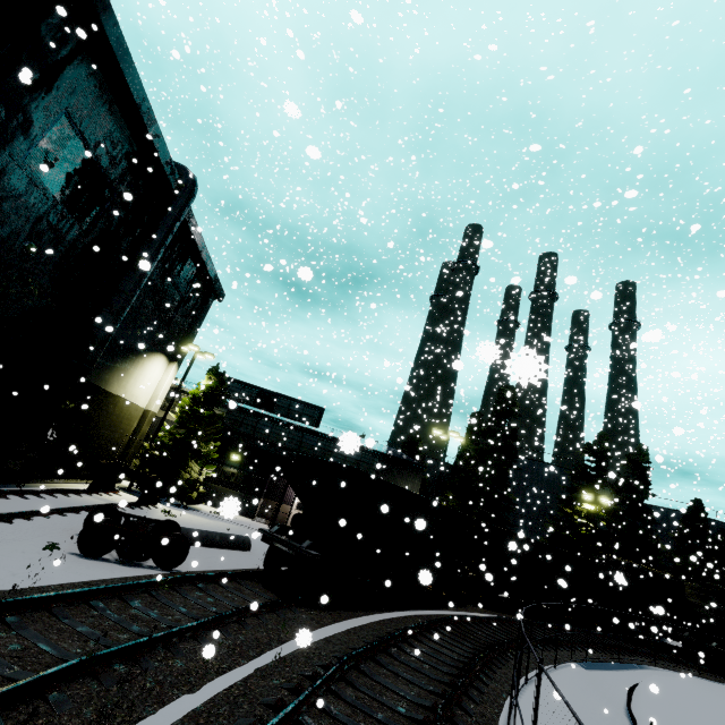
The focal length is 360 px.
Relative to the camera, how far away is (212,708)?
5.45 metres

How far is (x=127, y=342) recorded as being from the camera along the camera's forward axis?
20.8m

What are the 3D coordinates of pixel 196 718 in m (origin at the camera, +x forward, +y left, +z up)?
(5.15, 2.36, -5.06)

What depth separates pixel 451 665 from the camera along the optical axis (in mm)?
9992

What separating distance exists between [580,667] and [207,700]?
1661 centimetres

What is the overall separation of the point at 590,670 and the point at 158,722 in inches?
754

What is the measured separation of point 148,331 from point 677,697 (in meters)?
30.9

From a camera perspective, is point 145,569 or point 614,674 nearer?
point 145,569

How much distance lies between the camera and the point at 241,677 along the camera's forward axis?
21.5ft

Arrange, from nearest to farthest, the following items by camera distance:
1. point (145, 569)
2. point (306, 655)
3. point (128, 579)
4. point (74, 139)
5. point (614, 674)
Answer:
point (306, 655)
point (128, 579)
point (145, 569)
point (74, 139)
point (614, 674)

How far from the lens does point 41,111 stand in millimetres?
11898

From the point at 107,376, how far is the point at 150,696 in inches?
741

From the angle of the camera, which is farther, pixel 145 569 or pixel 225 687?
pixel 145 569

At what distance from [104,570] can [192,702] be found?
18.6ft

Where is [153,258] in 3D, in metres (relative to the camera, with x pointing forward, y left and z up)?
(17.22, 9.93, 4.92)

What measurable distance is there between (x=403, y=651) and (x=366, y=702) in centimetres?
362

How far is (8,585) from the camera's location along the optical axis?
7.20 meters

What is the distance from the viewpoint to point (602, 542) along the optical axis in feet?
107

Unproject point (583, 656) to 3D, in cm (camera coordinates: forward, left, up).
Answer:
(1656, -1012, -1343)

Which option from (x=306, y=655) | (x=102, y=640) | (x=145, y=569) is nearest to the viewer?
(x=102, y=640)

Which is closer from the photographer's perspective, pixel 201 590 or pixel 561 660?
pixel 201 590

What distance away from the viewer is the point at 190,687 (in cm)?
582

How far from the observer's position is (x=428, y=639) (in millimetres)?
11703
